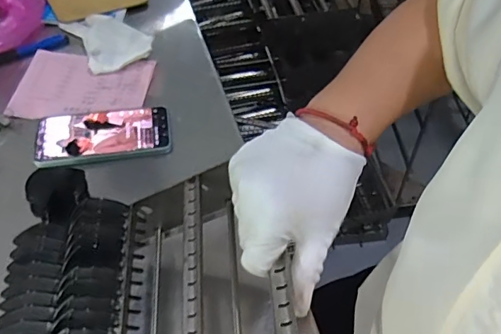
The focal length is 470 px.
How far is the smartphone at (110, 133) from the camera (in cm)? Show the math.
Edge pixels: (35, 143), (170, 131)
True size parallel to the image plane ≈ 17.2 cm
Size in the image = √((170 − 35)² + (143 − 131)²) = 136 px
Distance = focal length × true size / size in the image = 470 × 17.2 / 136 = 59.4 cm
